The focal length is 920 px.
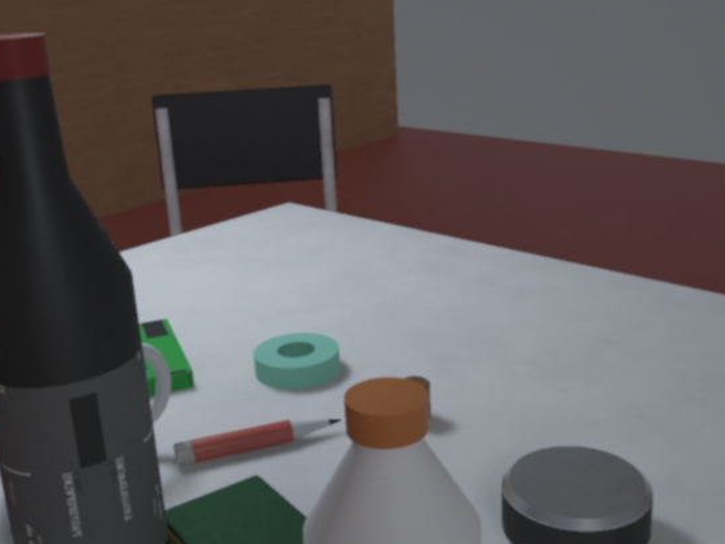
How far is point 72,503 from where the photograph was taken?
0.432 metres

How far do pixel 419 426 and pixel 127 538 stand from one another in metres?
0.204

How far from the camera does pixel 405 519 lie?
0.316 metres

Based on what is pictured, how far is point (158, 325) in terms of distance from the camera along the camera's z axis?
2.761 feet

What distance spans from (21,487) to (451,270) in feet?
2.037

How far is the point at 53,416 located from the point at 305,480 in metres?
0.227

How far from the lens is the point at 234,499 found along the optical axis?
525mm

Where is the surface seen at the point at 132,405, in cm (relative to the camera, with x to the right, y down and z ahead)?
(-11.0, 6.4, 44.1)

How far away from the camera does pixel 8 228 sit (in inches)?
15.91

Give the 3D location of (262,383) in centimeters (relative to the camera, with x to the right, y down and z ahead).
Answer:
(-8.1, 9.1, 74.8)

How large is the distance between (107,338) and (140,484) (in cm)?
8.1

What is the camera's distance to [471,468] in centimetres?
61.0

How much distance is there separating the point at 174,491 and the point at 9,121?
0.969 feet

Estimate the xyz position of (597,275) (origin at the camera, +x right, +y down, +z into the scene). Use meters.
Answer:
(0.245, 0.004, 0.950)

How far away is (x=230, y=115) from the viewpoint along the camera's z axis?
7.054 ft

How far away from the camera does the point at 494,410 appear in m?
0.686

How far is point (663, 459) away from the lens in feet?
1.998
